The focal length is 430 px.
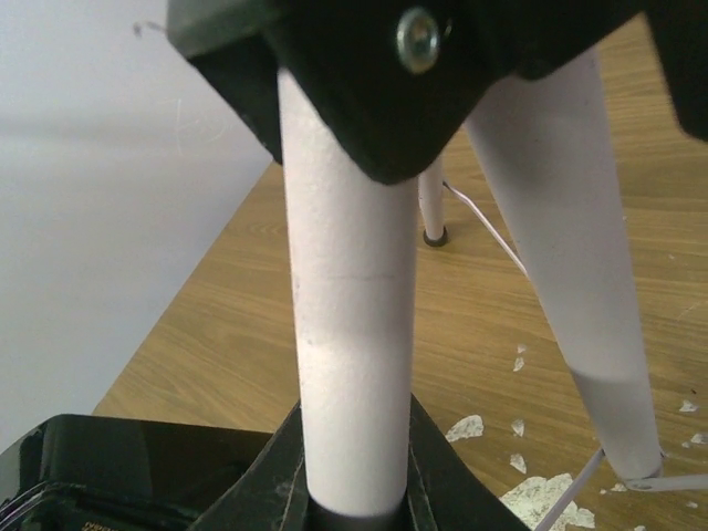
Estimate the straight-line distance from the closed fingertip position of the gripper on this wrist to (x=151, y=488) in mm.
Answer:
72

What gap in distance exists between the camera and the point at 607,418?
0.121m

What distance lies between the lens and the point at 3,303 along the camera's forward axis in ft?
1.520

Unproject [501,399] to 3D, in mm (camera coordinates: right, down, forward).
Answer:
(88, 80, 260)

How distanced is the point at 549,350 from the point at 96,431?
0.238 m

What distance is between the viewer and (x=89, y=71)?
0.499 metres

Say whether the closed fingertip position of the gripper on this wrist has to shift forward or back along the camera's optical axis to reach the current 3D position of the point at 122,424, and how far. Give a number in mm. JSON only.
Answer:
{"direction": "forward", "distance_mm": 38}

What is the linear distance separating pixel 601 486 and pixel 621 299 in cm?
16.5

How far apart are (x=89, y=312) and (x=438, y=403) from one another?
45.2 cm

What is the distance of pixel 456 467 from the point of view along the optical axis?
62 mm

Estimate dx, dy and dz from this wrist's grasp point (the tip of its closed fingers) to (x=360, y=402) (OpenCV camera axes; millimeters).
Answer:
(0, -17, -44)

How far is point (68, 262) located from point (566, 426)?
0.534m

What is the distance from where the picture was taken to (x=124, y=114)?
53.2cm

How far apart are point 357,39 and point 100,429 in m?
0.136

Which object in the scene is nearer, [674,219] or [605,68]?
[674,219]

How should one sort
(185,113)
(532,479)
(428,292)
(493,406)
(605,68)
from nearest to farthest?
(532,479) → (493,406) → (428,292) → (605,68) → (185,113)

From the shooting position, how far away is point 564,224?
8.2 cm

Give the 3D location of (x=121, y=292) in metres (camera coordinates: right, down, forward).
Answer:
(-0.298, 0.032, 0.547)

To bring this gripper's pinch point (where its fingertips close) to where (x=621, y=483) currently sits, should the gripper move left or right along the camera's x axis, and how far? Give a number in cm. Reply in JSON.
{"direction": "right", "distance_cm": 12.7}

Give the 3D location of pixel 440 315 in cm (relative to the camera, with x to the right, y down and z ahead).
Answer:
(6.3, 3.6, 32.0)

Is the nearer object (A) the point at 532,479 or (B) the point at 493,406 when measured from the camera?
(A) the point at 532,479

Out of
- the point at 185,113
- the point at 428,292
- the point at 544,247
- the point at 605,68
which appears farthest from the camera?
the point at 185,113

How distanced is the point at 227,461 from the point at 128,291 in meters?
0.473

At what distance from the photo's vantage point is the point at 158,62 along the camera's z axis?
555 mm

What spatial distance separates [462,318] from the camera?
0.308m

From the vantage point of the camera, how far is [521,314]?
28.6cm

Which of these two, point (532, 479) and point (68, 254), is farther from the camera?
point (68, 254)
